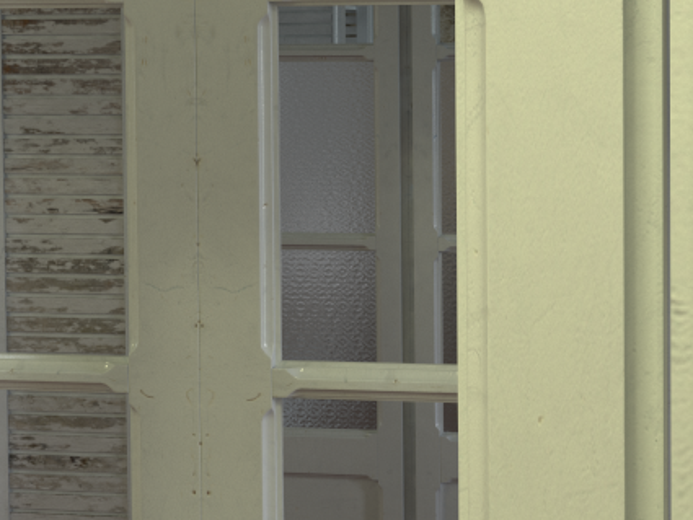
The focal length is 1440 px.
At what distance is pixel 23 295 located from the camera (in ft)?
11.1

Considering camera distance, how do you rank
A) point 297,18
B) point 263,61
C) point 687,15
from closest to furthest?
point 687,15
point 263,61
point 297,18

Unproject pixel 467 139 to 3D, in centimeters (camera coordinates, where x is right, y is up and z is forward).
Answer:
(6, 6, 69)

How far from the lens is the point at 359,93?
3.12 meters

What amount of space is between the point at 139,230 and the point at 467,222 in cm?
99

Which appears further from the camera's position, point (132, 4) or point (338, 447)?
point (338, 447)

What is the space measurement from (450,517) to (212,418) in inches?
65.0

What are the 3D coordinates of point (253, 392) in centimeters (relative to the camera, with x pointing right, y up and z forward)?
(-10, -14, 164)

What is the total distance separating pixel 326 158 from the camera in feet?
10.4

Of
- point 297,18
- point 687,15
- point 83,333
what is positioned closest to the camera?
point 687,15

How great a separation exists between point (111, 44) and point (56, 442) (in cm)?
90

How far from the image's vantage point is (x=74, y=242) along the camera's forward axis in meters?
3.32

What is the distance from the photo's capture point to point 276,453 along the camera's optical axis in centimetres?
166

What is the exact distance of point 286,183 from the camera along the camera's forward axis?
10.5ft

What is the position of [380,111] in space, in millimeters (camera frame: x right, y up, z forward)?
(73, 318, 3102)

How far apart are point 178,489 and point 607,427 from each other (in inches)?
41.6

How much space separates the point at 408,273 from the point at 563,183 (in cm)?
249

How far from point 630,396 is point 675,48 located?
0.57 ft

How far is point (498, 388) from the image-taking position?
27.4 inches

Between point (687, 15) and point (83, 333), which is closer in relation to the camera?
point (687, 15)

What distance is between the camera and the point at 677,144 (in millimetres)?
659

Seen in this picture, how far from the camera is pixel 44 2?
64.7 inches

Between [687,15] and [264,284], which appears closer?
[687,15]
